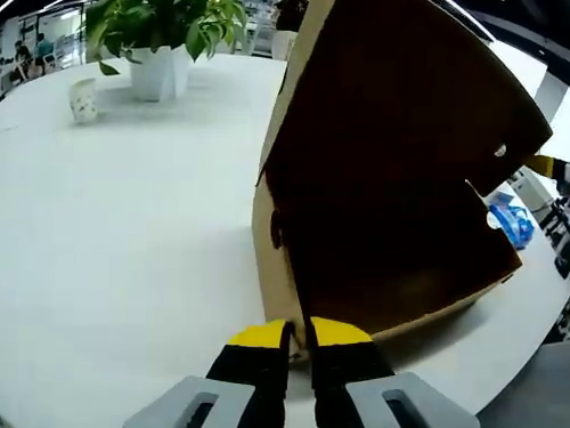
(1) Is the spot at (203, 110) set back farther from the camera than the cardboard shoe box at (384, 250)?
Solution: yep
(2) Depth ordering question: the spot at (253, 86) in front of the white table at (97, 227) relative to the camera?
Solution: nope
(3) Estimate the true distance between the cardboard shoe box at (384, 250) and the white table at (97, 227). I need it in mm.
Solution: 332
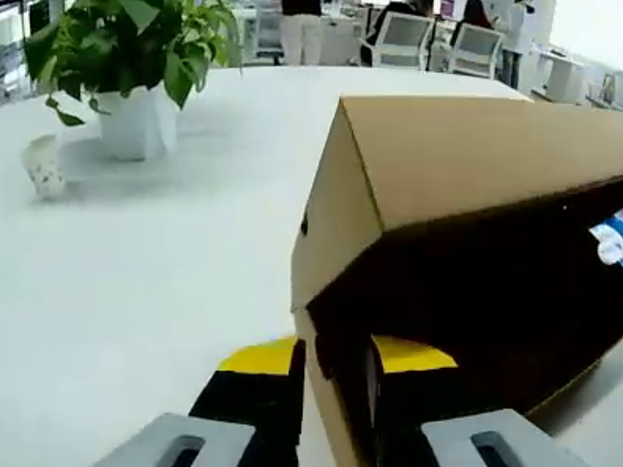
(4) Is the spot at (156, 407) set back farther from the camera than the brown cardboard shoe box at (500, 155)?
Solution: yep
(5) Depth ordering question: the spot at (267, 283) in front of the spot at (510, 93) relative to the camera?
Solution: yep
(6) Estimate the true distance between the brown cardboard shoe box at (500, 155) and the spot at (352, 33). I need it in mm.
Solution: 3235
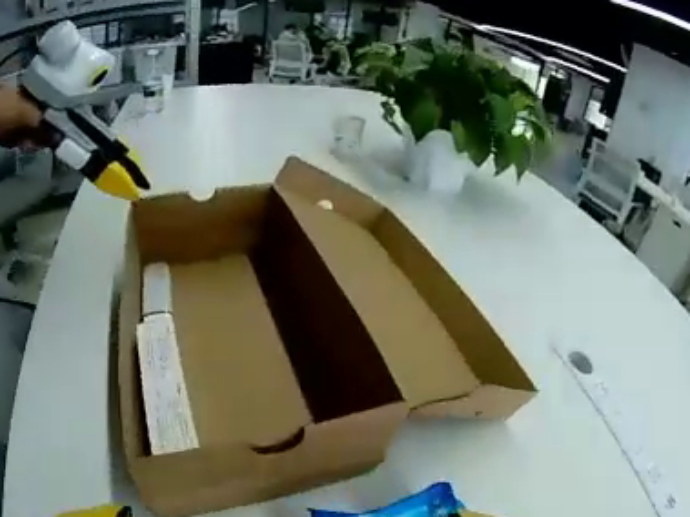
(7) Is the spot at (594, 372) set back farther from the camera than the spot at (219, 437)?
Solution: yep
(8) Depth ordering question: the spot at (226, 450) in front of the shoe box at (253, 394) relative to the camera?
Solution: yep
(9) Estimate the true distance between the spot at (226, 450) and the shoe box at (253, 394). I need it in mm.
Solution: 127
